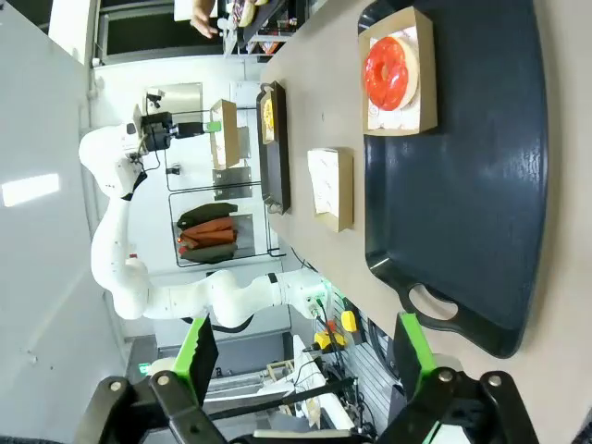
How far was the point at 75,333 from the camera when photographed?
8.821 ft

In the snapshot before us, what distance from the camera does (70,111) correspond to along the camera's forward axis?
287.3cm

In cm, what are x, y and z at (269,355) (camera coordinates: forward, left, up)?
(461.6, 39.6, -182.1)

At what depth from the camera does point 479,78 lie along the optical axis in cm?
27.0

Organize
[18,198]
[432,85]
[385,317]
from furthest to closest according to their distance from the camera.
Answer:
[18,198] > [385,317] > [432,85]

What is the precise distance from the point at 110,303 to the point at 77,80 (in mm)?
2754

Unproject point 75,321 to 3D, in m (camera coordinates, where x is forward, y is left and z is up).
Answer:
(2.743, 2.203, -0.912)

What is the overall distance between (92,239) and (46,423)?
2.27 m

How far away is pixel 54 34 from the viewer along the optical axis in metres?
2.63

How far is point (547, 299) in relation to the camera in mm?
231

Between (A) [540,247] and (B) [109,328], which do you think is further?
(B) [109,328]

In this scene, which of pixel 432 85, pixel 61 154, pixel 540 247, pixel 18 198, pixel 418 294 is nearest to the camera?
pixel 540 247

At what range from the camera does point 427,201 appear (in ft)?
1.25

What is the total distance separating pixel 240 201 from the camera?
14.068 ft

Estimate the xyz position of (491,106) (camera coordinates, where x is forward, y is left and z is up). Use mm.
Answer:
(264, -183, 116)

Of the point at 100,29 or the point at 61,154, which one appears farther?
the point at 100,29

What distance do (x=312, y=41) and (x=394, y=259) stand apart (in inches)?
19.85

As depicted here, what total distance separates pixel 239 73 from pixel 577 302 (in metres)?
4.36

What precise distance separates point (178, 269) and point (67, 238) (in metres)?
1.65

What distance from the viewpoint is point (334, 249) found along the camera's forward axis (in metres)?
0.69

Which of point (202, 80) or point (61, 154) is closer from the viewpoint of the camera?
point (61, 154)

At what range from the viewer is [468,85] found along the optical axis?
28.6cm

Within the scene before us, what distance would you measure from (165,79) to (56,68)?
4.878ft
